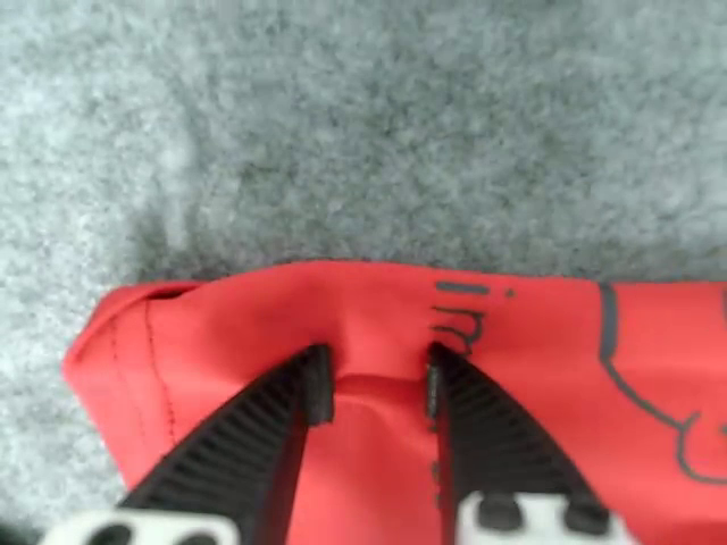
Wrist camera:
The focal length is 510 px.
**The spot at pixel (283, 114) — depth (cm)?**
9.6

**Could you estimate how far the spot at pixel (199, 324) is from the camera (cm)?**
10.7

**Let me know the depth of the spot at pixel (317, 384). In cm, please.**
11.5

**Tell me the distance from the viewpoint to the spot at pixel (384, 181). In cm, please.**
10.2

**distance from camera to the spot at pixel (354, 450) (cm)?**
12.8

**The spot at pixel (407, 97) — depth (cm)?**
9.5

**What's the distance to the spot at pixel (110, 192) from the camera position (cm)?**
10.2

**Taking depth into account, what's the distance between the spot at pixel (317, 384) and the spot at pixel (283, 114) (cm)?**
5.8

